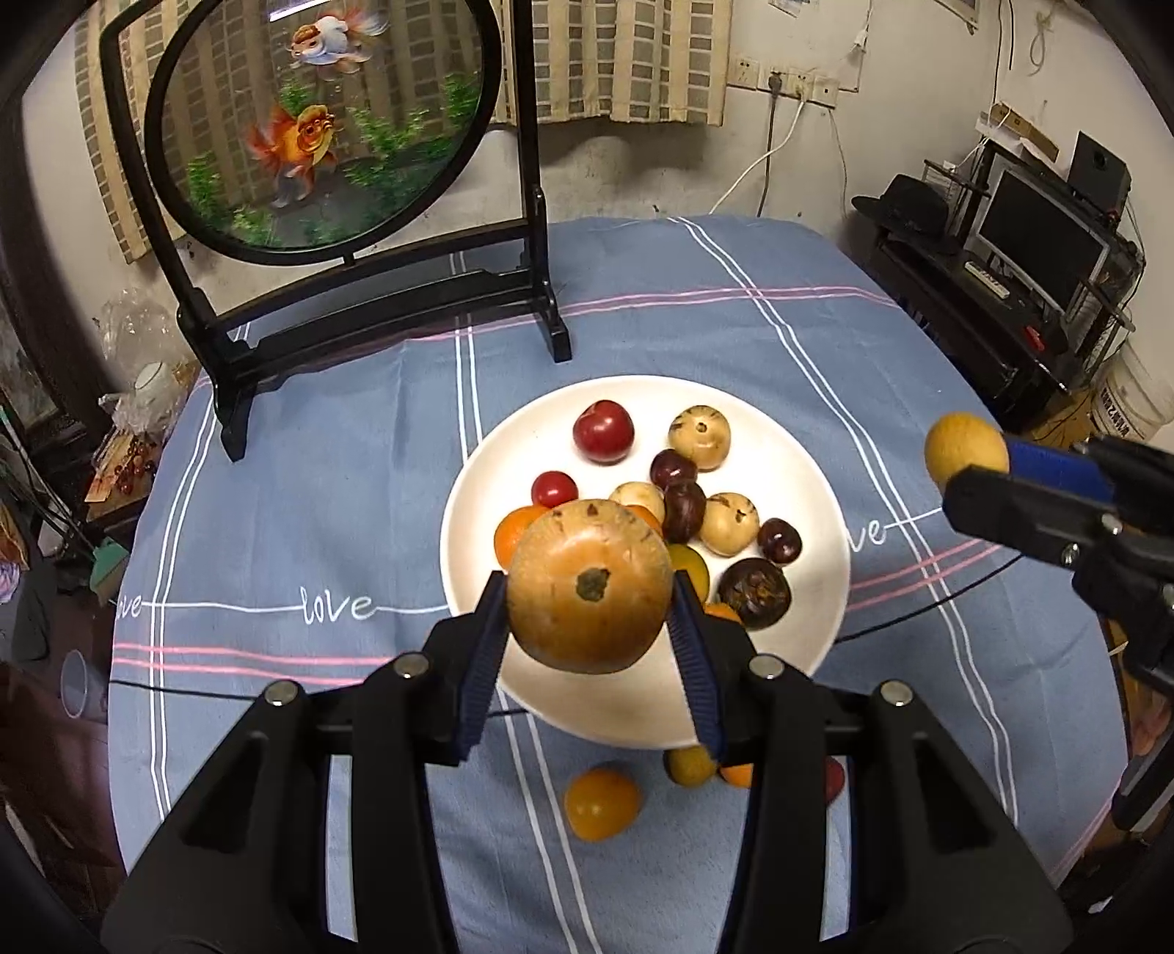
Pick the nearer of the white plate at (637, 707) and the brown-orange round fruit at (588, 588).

The closer one is the brown-orange round fruit.

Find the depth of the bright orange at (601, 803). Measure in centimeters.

17.5 cm or so.

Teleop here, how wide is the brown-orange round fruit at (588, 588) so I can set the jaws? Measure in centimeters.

4.1 cm, roughly.

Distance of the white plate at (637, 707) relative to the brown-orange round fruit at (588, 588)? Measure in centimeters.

Best guess: 15.7 cm.

